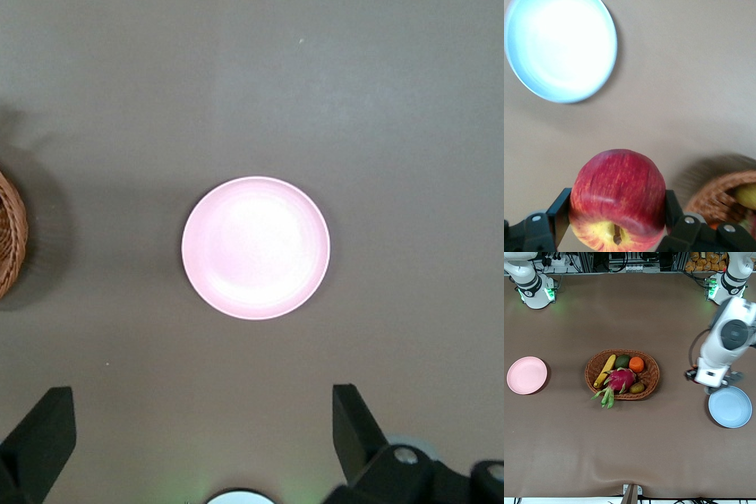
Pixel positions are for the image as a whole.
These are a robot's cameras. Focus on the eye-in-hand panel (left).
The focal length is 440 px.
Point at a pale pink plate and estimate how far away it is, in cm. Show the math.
Pixel: (256, 247)
Edges: (181, 248), (330, 248)
Size in pixels = 330 - 181 = 149 px
Actual size ≈ 19.7 cm
Distance = focal length · actual size / size in pixels = 440 · 19.7 / 149 = 58.2 cm
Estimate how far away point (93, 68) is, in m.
0.563
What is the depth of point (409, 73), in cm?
54.8
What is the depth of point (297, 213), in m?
0.579
